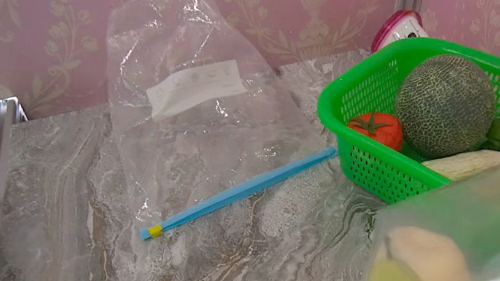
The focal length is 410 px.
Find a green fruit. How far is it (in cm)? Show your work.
Pixel: (447, 91)
Opposite edges: (427, 60), (465, 151)
Apparent size = sqrt((465 - 427)^2 + (151 - 60)^2) = 99 px
Actual size ≈ 11.2 cm
Distance from the camera = focal length * actual size / apparent size = 410 * 11.2 / 99 = 46.4 cm
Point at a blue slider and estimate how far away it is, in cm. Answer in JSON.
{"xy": [271, 177], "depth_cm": 52.4}
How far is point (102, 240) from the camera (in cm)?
46.0
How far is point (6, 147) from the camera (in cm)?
56.8
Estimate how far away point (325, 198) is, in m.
0.51
